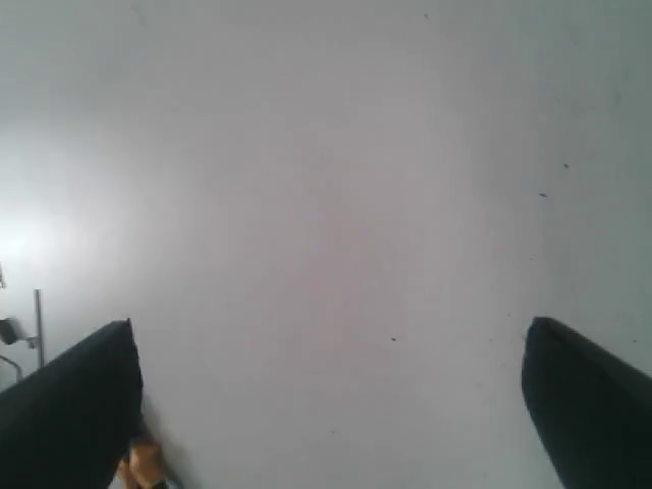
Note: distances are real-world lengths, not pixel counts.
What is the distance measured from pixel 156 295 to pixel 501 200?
0.798ft

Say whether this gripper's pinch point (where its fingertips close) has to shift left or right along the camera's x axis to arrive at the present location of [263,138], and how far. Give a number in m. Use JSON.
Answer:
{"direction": "left", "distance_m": 0.037}

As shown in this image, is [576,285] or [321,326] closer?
[576,285]

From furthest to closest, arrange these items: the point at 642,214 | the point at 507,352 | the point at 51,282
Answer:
the point at 51,282 > the point at 507,352 > the point at 642,214

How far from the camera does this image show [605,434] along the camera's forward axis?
0.074 metres

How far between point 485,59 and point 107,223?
0.921 feet

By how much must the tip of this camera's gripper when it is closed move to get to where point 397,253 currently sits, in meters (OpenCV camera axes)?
(0.037, -0.015, 0.145)

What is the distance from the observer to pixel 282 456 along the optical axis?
12.75 inches

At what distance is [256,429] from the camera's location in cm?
33.1

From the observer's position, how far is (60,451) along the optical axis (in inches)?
2.83

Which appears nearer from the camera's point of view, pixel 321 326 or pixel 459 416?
pixel 459 416

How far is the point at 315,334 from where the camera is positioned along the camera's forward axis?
0.298 meters

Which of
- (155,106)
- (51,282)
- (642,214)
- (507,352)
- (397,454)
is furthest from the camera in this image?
(51,282)

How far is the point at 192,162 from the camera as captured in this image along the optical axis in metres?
0.323

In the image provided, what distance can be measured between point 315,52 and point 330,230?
0.097 meters

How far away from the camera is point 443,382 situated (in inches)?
3.91

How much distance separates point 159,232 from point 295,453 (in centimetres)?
17.1

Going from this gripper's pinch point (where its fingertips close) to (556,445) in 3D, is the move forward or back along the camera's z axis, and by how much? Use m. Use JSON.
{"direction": "back", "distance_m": 0.051}

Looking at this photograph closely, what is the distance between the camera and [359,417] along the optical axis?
0.293m

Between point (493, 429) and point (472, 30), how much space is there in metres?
0.202

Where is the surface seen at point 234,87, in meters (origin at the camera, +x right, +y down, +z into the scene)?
(-0.053, -0.080, 0.299)

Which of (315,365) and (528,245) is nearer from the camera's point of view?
(528,245)

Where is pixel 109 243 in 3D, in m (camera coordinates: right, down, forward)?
(-0.158, 0.016, 0.371)

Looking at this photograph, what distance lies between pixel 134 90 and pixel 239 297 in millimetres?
155

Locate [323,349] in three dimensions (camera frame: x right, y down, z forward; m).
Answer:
(0.000, 0.076, 0.297)

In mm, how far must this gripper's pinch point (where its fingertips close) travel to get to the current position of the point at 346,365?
179

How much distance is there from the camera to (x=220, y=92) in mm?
304
